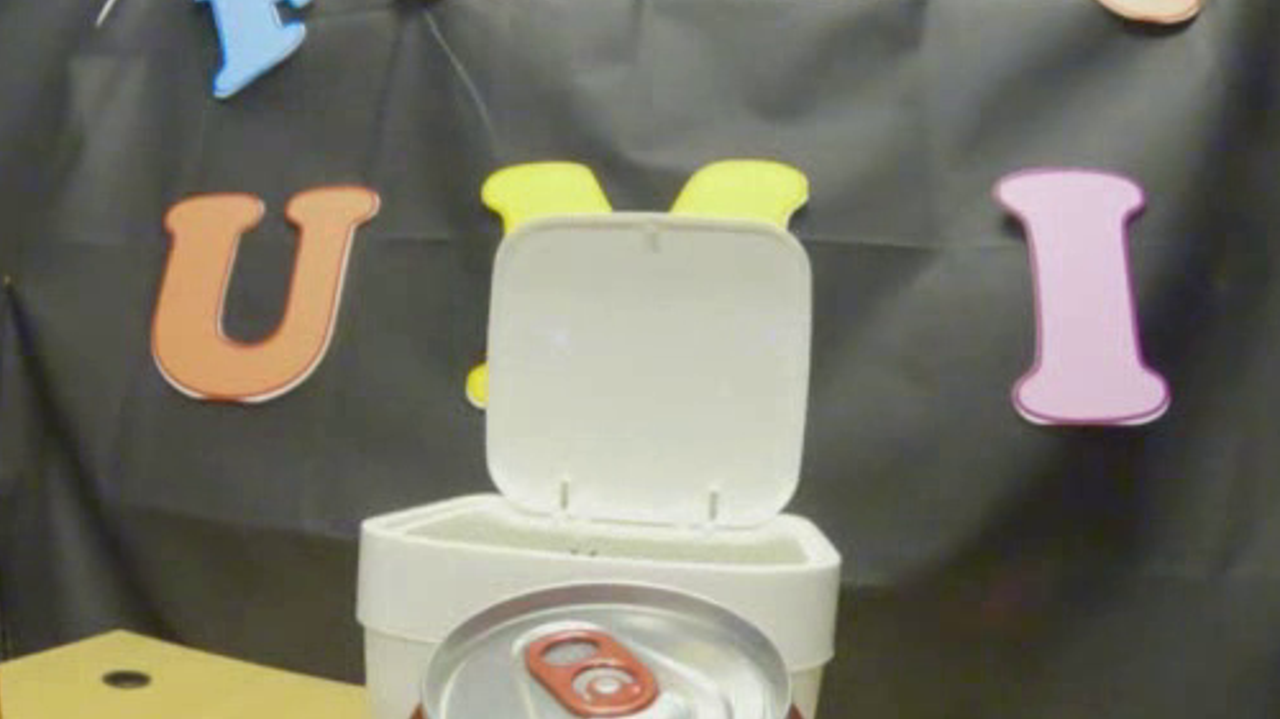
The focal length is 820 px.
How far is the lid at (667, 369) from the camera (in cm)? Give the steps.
Physical span ≈ 19.4 cm
Opposite edges: (489, 358), (808, 378)
Span in the image = √((808 − 489)² + (378 − 358)²) = 320 px
Distance from the camera = focal length × physical span / span in the image = 820 × 19.4 / 320 = 49.7 cm
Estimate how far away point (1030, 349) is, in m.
0.74
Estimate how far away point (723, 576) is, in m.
0.29
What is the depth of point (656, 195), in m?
0.84
